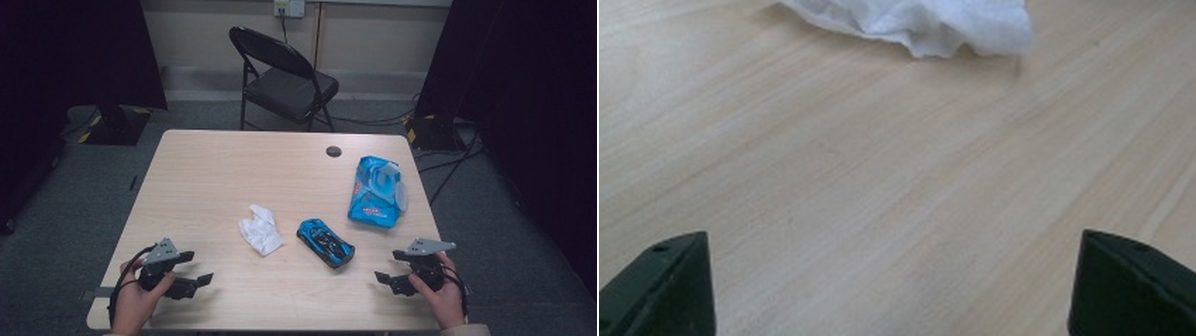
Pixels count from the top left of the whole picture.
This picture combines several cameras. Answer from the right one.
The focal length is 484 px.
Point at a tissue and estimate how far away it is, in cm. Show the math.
Position in the image: (907, 0)
Edge pixels: (794, 9), (1025, 9)
Apparent size = 1025 − 794 = 231 px
Real size ≈ 9.0 cm
Distance = focal length × real size ÷ apparent size = 484 × 9.0 ÷ 231 = 18.9 cm
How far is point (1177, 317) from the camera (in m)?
0.070
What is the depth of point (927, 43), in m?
0.193
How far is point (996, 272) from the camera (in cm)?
14.0
